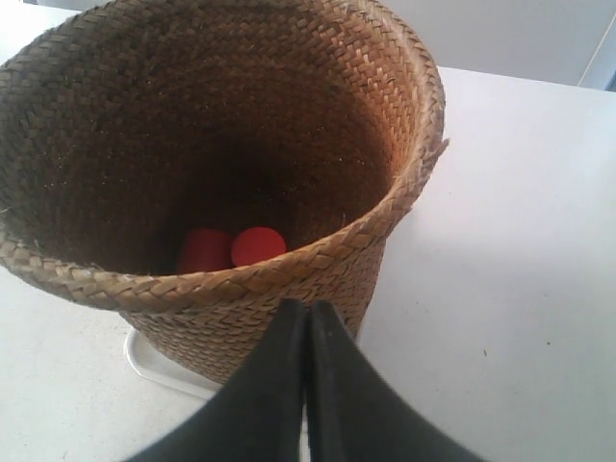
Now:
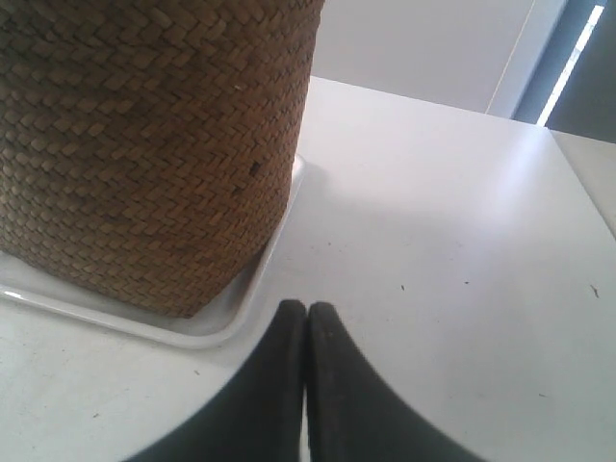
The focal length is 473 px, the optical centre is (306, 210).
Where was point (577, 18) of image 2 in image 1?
out of view
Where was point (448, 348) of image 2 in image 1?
[522, 421]
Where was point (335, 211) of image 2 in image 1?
[422, 260]
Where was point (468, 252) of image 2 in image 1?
[553, 304]
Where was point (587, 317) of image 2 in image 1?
out of view
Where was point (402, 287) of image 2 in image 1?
[484, 352]
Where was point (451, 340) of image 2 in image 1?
[527, 411]
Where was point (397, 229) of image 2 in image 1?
[482, 279]
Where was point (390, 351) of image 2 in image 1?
[470, 426]
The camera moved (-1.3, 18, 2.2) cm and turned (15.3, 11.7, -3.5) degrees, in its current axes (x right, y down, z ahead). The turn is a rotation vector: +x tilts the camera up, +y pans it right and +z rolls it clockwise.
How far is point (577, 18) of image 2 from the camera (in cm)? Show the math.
Match in image 1: out of view, so can't triangulate
Estimated depth ≈ 102.4 cm
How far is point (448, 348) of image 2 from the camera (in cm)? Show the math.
Match in image 1: (522, 421)
Lens distortion: small
With the camera's turn undone = (522, 421) rotated by (-15.3, -11.7, 3.5) degrees = (422, 586)
Disparity in y = 586 - 348 = 238 px
Pixels from centre = 586 - 210 = 376 px
Depth = (focal length * move down - pixels from centre * move ahead) / disparity = (473 * 18 - 376 * 2.2) / 238 = (8514 - 827.2) / 238 = 7686.8 / 238 = 32.3 cm
